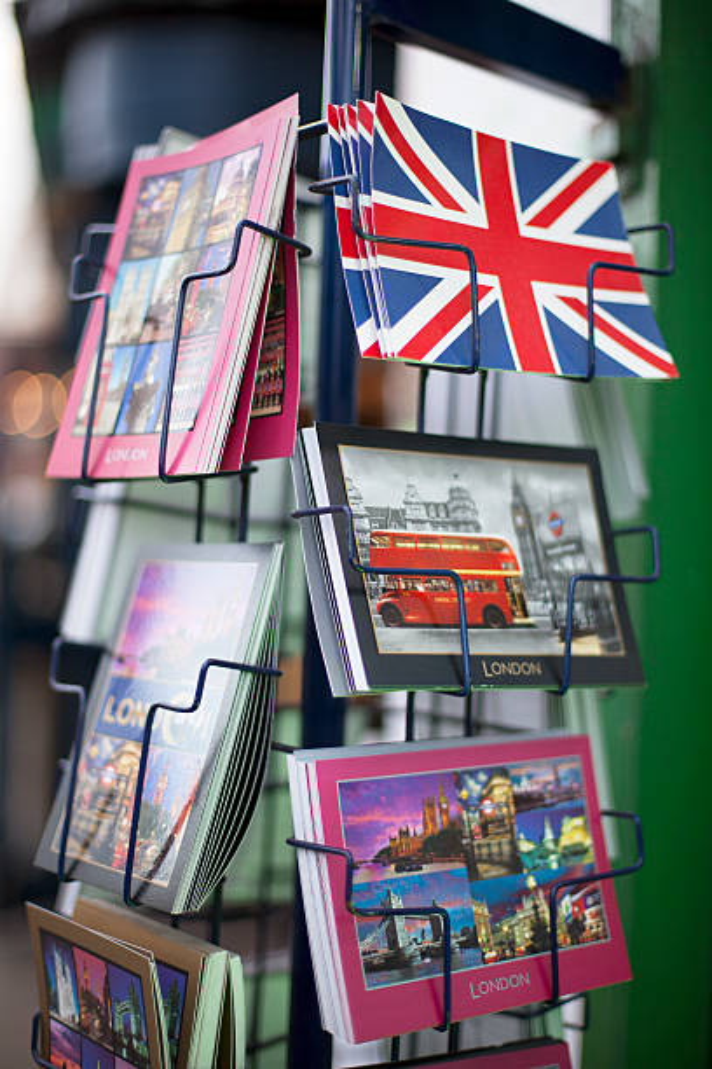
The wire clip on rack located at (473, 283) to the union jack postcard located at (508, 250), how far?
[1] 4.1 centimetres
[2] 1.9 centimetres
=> 1
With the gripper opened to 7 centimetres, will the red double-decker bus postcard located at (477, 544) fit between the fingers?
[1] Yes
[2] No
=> 2
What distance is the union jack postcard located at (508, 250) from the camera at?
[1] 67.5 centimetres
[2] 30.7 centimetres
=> 1
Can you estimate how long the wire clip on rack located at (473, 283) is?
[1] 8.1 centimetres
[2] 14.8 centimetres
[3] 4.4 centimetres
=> 2
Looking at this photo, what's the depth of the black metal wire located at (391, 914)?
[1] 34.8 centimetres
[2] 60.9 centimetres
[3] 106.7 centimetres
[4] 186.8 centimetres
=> 2
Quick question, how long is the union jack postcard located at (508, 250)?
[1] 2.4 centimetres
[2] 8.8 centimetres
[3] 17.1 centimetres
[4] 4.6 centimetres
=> 3
